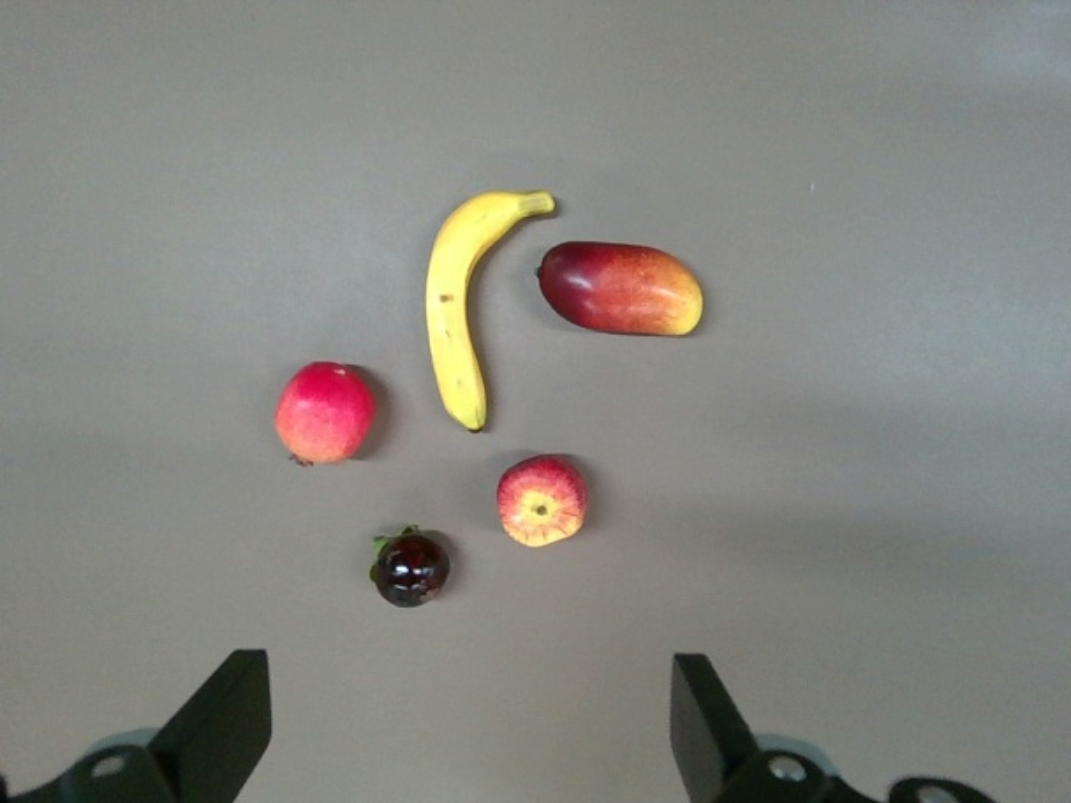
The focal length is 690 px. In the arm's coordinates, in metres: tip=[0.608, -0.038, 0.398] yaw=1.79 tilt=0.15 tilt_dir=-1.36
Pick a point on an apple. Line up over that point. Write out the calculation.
Apple: at (543, 502)
Going straight down, the gripper lands at: (569, 471)
Error right in the image ≈ -0.018 m
Error up in the image ≈ -0.022 m
Image right, in the arm's axes = (cos(yaw), sin(yaw)) = (cos(1.79), sin(1.79)) = (-0.217, 0.976)
Image up, in the arm's axes = (-sin(yaw), cos(yaw)) = (-0.976, -0.217)
Move = error right · image right + error up · image up = -0.018 · (-0.217, 0.976) + (-0.022) · (-0.976, -0.217) = (0.025, -0.013) m
Goal = tip + move = (0.608, -0.038) + (0.025, -0.013) = (0.633, -0.051) m
Distance to move = √(0.025² + (-0.013)²) = 0.028 m
Already lined up (within 0.02 m)? 0.028 ≥ 0.02, so no
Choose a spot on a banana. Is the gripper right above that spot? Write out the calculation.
Banana: at (458, 309)
Going straight down, the gripper lands at: (569, 471)
Error right in the image ≈ -0.082 m
Error up in the image ≈ 0.123 m
Image right, in the arm's axes = (cos(yaw), sin(yaw)) = (cos(1.79), sin(1.79)) = (-0.217, 0.976)
Image up, in the arm's axes = (-sin(yaw), cos(yaw)) = (-0.976, -0.217)
Move = error right · image right + error up · image up = -0.082 · (-0.217, 0.976) + 0.123 · (-0.976, -0.217) = (-0.102, -0.107) m
Goal = tip + move = (0.608, -0.038) + (-0.102, -0.107) = (0.506, -0.145) m
Distance to move = √((-0.102)² + (-0.107)²) = 0.148 m
Lined up (within 0.02 m)? 0.148 ≥ 0.02, so no
